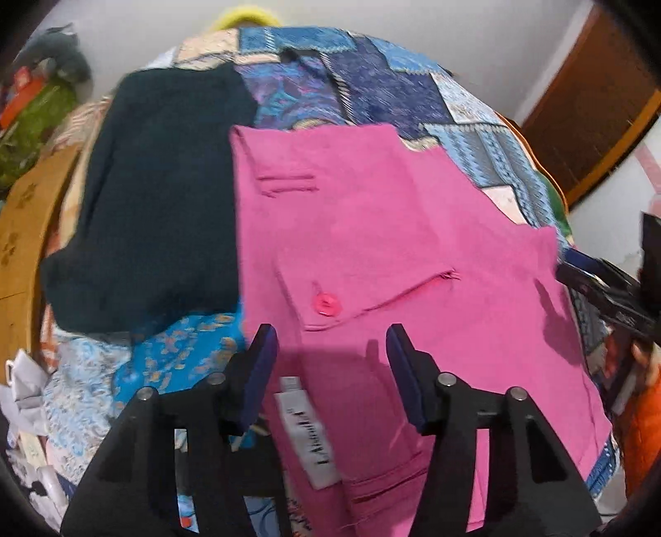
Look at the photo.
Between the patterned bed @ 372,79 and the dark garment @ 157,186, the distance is 16.4 inches.
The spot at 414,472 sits 3.9 inches from the camera.
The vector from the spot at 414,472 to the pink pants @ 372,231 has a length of 6.7 inches.
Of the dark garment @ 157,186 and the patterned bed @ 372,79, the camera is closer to the dark garment.
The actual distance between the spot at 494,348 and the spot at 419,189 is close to 6.4 inches.
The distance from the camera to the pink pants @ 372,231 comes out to 7.7 inches.
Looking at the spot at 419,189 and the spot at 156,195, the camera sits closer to the spot at 156,195.
